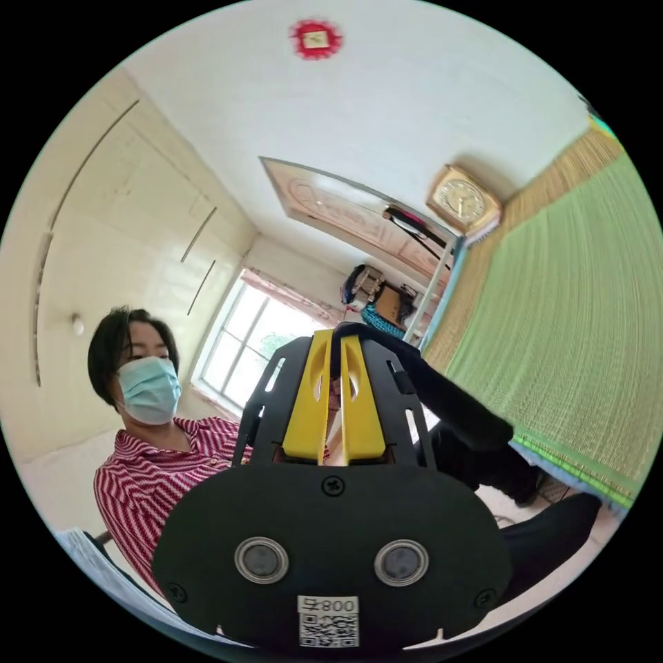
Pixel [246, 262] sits 3.35 m from the camera.
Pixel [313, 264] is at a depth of 3.31 m.
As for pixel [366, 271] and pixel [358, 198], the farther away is pixel [366, 271].
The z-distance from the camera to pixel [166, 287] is 2.04 m.
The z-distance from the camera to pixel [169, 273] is 1.98 m.
